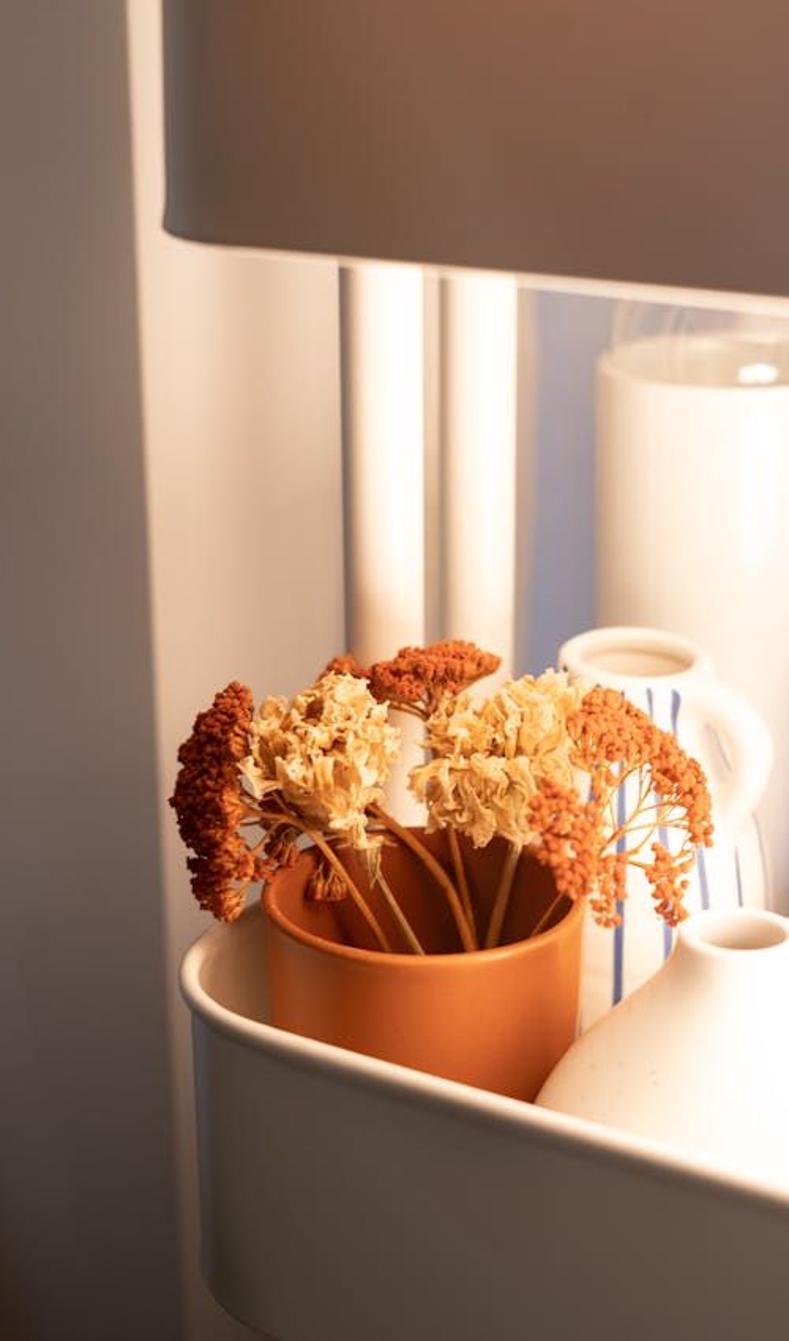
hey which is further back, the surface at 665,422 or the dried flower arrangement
The surface at 665,422
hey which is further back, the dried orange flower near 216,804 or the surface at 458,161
The dried orange flower near 216,804
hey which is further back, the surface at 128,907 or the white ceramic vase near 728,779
The surface at 128,907
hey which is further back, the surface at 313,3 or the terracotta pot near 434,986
The terracotta pot near 434,986
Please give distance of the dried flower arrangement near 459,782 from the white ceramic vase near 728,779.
5.6 in
